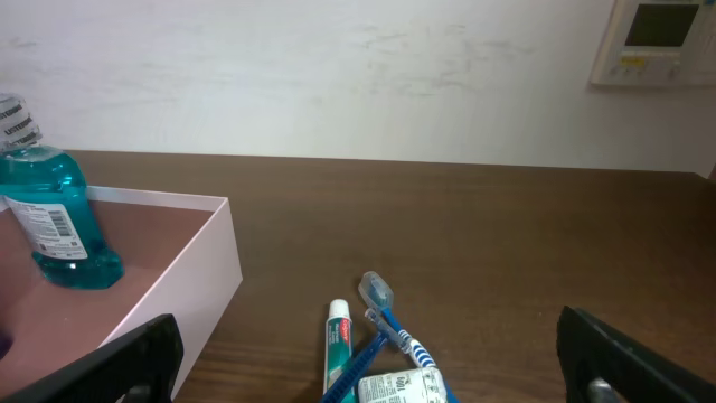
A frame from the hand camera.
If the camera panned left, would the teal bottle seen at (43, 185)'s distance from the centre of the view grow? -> no
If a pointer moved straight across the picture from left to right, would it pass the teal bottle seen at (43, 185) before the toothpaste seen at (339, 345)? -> yes
